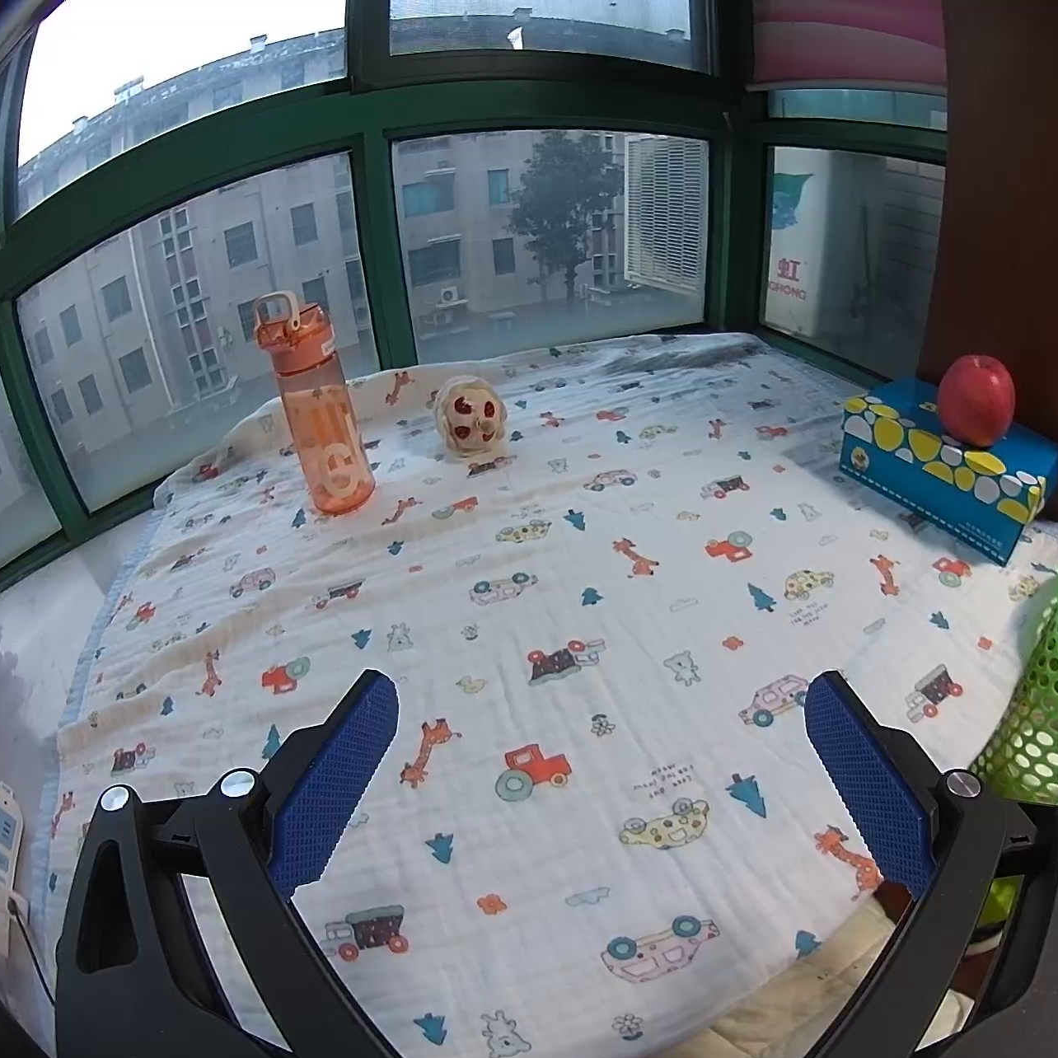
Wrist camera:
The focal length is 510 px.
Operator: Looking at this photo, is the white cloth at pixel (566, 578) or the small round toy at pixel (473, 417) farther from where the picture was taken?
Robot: Between the white cloth at pixel (566, 578) and the small round toy at pixel (473, 417), the object deeper in the scene is the small round toy.
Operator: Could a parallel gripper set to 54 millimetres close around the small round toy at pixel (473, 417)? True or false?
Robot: False.
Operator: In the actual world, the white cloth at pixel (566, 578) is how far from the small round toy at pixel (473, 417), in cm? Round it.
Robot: The actual distance between the white cloth at pixel (566, 578) and the small round toy at pixel (473, 417) is close to 23 centimetres.
